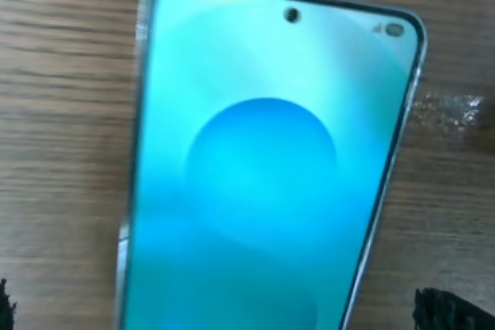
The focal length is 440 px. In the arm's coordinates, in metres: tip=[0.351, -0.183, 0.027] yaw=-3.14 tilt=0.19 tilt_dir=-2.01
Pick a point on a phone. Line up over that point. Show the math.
Phone: pixel (262, 183)
Going straight down, the gripper lands at: (211, 251)
Gap right in the image ≈ 0.014 m
Gap up in the image ≈ 0.020 m
Image right, in the arm's axes = (cos(yaw), sin(yaw)) = (cos(-3.14), sin(-3.14)) = (-1.000, -0.002)
Image up, in the arm's axes = (-sin(yaw), cos(yaw)) = (0.002, -1.000)
Move = gap right * image right + gap up * image up = 0.014 * (-1.000, -0.002) + 0.020 * (0.002, -1.000) = (-0.014, -0.020) m
Goal = tip + move = (0.351, -0.183) + (-0.014, -0.020) = (0.337, -0.203) m
Length of the move = sqrt((-0.014)^2 + (-0.020)^2) = 0.024 m
Already lined up (within 0.02 m)? 0.024 >= 0.02, so no
